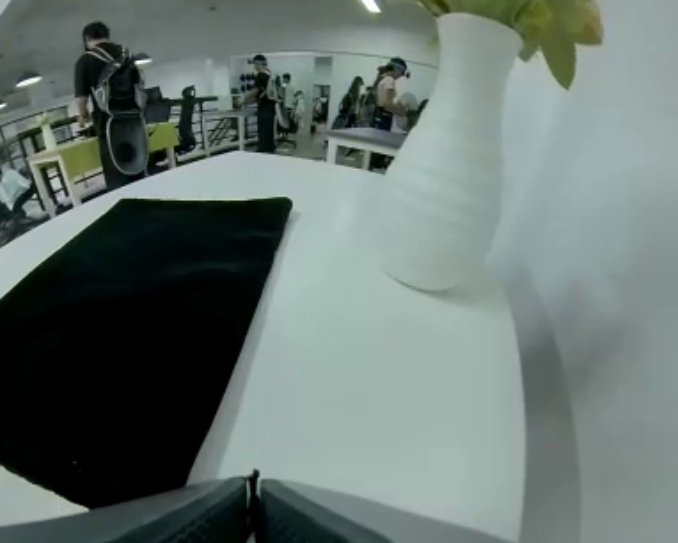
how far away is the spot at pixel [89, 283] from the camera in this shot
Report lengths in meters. Approximately 0.161 m
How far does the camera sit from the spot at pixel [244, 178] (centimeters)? Approximately 45.8 cm
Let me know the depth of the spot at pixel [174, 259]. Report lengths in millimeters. Approximately 205 mm
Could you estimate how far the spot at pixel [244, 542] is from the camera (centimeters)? Approximately 6.8 cm
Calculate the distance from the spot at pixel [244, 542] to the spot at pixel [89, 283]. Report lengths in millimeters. Approximately 222 mm
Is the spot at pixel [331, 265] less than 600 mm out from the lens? Yep
